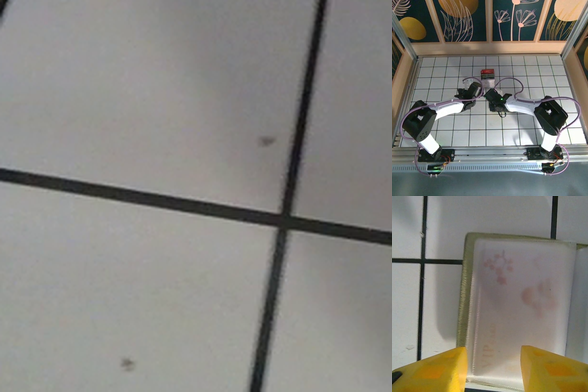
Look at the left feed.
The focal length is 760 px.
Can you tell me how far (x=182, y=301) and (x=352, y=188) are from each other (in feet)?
0.183

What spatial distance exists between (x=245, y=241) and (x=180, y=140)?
0.036m

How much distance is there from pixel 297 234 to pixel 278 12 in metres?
0.075

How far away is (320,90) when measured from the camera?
0.733 ft

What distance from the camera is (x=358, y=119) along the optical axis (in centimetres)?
21.9

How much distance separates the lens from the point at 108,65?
232 millimetres

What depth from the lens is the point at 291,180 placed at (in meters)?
0.213

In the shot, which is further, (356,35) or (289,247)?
(356,35)

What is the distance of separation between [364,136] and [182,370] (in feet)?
0.269

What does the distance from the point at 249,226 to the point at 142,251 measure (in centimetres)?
2.9

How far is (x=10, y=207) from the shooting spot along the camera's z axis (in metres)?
0.215

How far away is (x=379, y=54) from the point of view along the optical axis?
0.745ft

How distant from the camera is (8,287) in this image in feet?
0.677

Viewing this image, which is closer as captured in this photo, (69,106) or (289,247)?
(289,247)

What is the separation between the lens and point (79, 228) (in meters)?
0.212

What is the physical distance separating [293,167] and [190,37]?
5.4 cm

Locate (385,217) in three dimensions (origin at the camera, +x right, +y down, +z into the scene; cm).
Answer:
(5.2, 0.6, 20.6)

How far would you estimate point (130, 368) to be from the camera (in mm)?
196

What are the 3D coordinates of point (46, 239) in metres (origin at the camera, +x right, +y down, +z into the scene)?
(-0.039, 0.011, 0.211)

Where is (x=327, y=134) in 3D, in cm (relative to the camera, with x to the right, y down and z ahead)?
(3.8, -1.8, 21.7)
